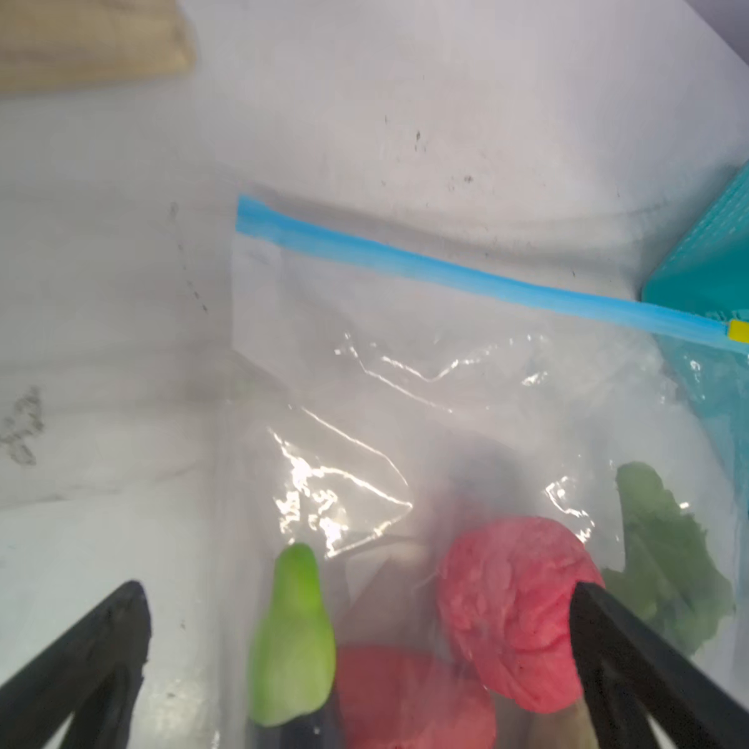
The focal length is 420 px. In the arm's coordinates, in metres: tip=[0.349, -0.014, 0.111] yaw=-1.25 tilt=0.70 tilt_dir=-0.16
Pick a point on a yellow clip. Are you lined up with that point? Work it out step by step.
Yellow clip: pixel (743, 331)
Where the gripper would land, going straight down: (281, 527)
Error right in the image ≈ 0.213 m
Error up in the image ≈ 0.082 m
Image right, in the arm's axes = (cos(yaw), sin(yaw)) = (cos(-1.25), sin(-1.25)) = (0.315, -0.949)
Image up, in the arm's axes = (-sin(yaw), cos(yaw)) = (0.949, 0.315)
Move = error right · image right + error up · image up = 0.213 · (0.315, -0.949) + 0.082 · (0.949, 0.315) = (0.145, -0.176) m
Goal = tip + move = (0.349, -0.014) + (0.145, -0.176) = (0.494, -0.190) m
Distance to move = √(0.145² + (-0.176)²) = 0.228 m
Lined up (within 0.02 m)? 0.228 ≥ 0.02, so no
